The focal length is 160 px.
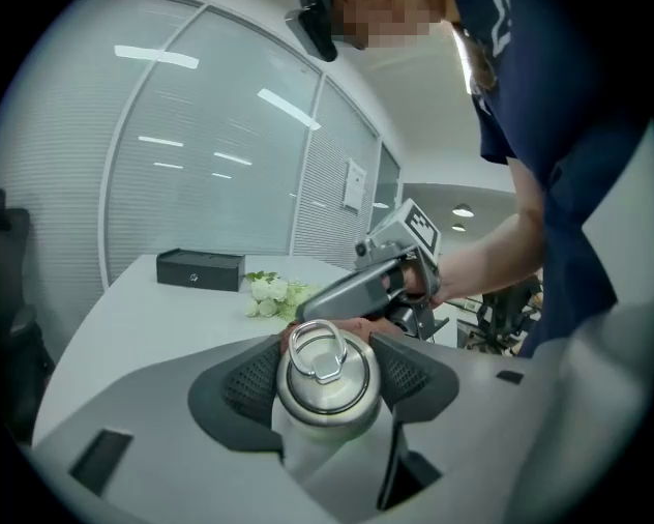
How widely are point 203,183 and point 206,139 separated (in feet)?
0.777

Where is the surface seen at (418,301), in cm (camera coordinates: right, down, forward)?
(10.2, 4.4, 15.7)

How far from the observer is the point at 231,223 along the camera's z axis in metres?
0.773

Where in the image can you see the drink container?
(328,372)

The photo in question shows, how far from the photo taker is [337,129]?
114.3 centimetres

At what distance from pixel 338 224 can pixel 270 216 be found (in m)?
0.687

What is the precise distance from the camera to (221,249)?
770 mm

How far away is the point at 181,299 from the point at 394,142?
9.418ft

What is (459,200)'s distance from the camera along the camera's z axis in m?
2.254

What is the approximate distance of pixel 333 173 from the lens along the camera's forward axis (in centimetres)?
123.7

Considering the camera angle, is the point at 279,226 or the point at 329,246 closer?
the point at 279,226

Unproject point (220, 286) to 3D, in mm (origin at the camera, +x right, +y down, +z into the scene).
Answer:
(-288, 67, 376)

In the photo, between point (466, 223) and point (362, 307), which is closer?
point (362, 307)

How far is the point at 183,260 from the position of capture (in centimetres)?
34.7

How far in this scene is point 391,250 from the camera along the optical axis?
6.36 inches

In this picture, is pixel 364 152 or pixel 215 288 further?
pixel 364 152

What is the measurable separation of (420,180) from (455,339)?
9.091 ft

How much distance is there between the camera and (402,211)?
157 mm
